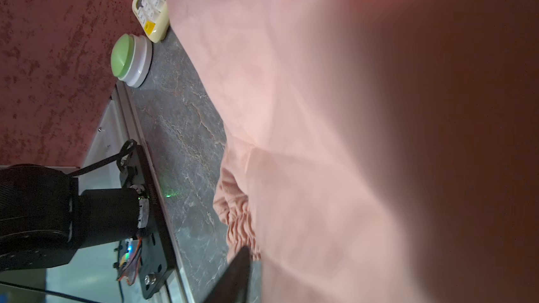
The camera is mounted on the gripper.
Input: After a left-right mirror of this image, would the cream calculator sit in the right or left half?
Output: right
Input: Within the frame, could more equal-width items be lined up side by side to the right of the cream calculator than to its left?
Output: yes
